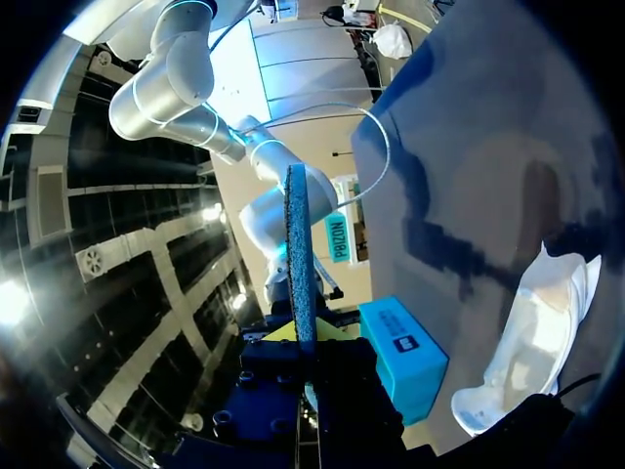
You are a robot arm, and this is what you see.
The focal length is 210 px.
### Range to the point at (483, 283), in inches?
9.4 inches, roughly.

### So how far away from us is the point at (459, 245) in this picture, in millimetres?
301 millimetres, roughly.

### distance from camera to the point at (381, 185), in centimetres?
The camera is 64.3 centimetres from the point at (381, 185).

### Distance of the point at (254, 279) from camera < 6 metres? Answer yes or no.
yes

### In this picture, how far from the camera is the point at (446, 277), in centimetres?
Approximately 35.4 centimetres.

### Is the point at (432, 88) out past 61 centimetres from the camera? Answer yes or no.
no

